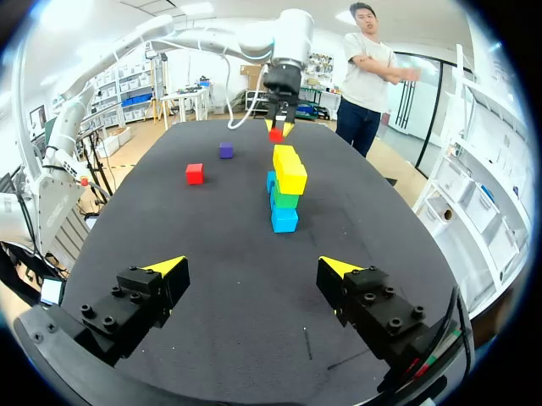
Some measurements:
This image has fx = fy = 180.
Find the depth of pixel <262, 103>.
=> About 3.340 m
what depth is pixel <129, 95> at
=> About 3.137 m
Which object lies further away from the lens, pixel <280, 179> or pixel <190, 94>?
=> Pixel <190, 94>
